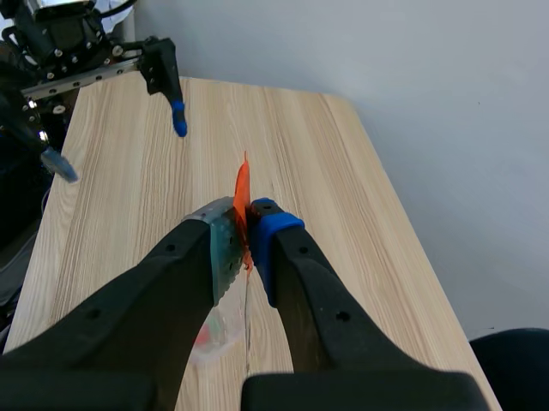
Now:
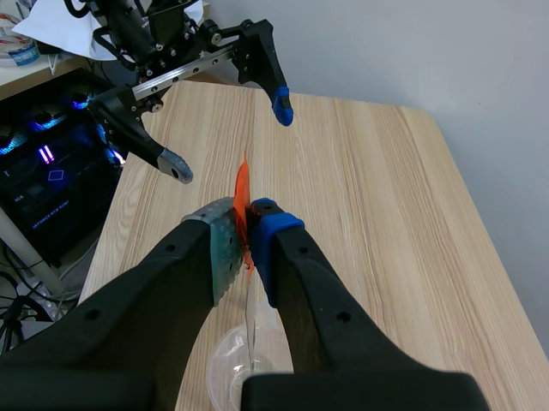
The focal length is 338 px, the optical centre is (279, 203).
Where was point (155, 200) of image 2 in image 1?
[98, 183]
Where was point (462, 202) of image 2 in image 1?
[378, 175]
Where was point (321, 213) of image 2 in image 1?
[256, 188]
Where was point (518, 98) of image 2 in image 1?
[418, 86]
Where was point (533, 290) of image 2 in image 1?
[444, 253]
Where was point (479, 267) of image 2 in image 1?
[392, 226]
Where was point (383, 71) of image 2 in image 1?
[307, 64]
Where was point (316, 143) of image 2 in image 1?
[249, 128]
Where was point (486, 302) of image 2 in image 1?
[398, 253]
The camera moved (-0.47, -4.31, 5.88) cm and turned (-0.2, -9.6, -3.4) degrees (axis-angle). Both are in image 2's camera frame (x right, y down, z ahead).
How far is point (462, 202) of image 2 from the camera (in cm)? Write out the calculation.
In image 1: (378, 175)
Lens distortion: small
With the camera's turn undone = (378, 175) rotated by (0.2, 9.6, 3.4) degrees = (445, 180)
Shift in y = 180 - 202 = -22 px
Pixels from centre = 180 - 203 = -23 px
Depth = (focal length * move down - pixels from centre * move ahead) / shift = (338 * (-4.31) - (-23) * 5.88) / (-22) = (-1456.78 - (-135.24)) / (-22) = -1321.54 / (-22) = 60.1 cm
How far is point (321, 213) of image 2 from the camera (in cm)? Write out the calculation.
In image 1: (256, 188)
Lens distortion: small
With the camera's turn undone = (256, 188) rotated by (0.2, 9.6, 3.4) degrees = (314, 187)
Shift in y = 187 - 213 = -26 px
Pixels from centre = 187 - 203 = -16 px
Depth = (focal length * move down - pixels from centre * move ahead) / shift = (338 * (-4.31) - (-16) * 5.88) / (-26) = (-1456.78 - (-94.08)) / (-26) = -1362.7 / (-26) = 52.4 cm
